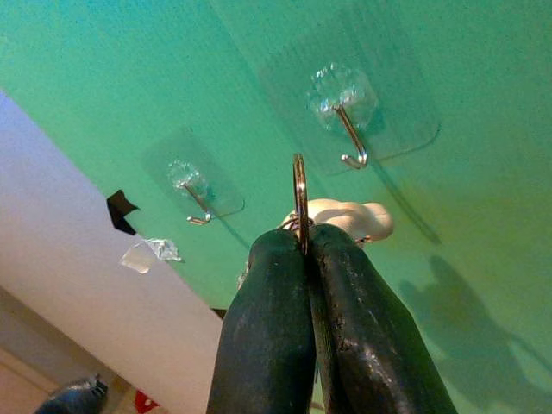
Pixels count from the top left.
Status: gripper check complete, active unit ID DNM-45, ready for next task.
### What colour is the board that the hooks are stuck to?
The board is green.

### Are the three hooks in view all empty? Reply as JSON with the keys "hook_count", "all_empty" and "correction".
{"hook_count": 2, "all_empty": true, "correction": "There are two hooks in view, not three."}

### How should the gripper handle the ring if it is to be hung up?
Keep a firm grip on the ring's edge, pass its opening over the hook's tip, and let go only once it rests on the hook.

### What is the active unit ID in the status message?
DNM-45

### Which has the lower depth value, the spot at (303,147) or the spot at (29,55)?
Going with the spot at (303,147).

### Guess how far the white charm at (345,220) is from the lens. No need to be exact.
Maybe 132 millimetres.

